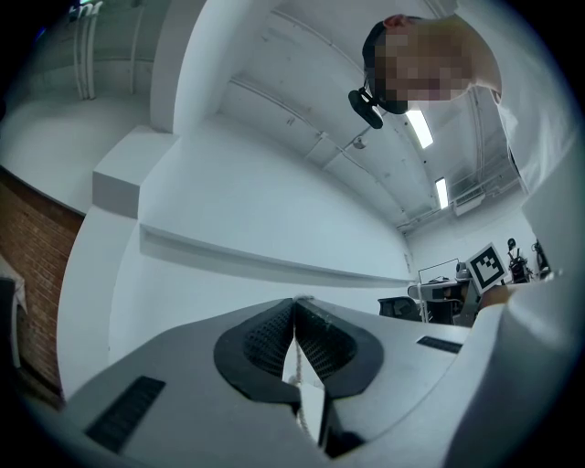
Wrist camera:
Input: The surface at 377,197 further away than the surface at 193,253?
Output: yep
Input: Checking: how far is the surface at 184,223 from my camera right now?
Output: 758 millimetres
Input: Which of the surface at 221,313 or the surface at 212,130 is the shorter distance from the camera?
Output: the surface at 221,313
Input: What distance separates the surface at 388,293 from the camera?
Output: 2201 millimetres
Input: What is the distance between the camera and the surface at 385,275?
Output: 2064 millimetres
